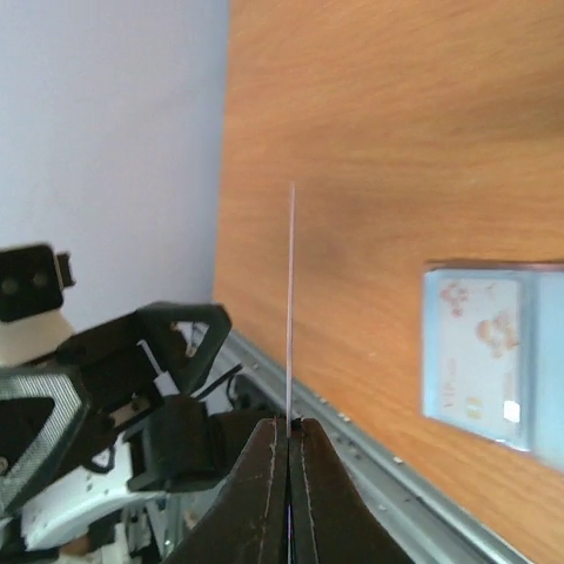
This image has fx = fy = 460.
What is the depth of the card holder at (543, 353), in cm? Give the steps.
Actual span: about 9.7 cm
Edges: (542, 462), (544, 265)
Span in pixels = sqrt((544 - 542)^2 + (462 - 265)^2) = 197 px
Distance = focal length * actual span / span in pixels = 460 * 9.7 / 197 = 22.6 cm
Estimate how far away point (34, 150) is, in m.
0.62
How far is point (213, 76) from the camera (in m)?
0.70
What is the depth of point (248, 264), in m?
0.58
